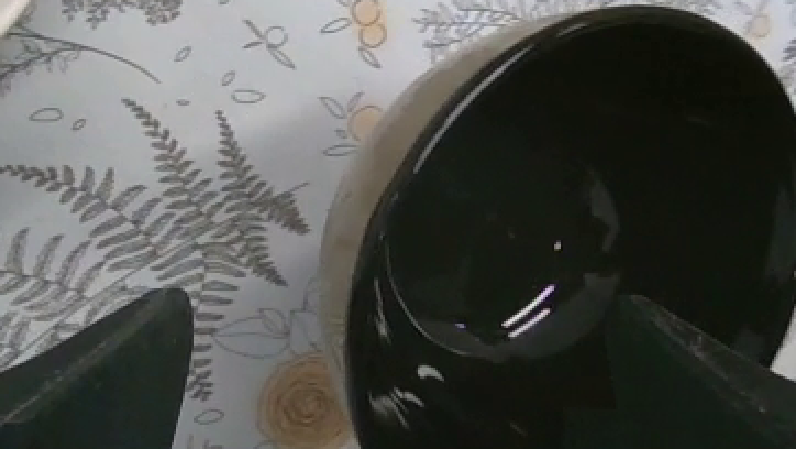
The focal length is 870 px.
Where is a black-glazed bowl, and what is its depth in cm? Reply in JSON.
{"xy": [601, 155], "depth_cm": 19.9}
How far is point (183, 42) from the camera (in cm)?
26.2
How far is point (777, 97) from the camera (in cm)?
17.0
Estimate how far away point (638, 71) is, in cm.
17.7
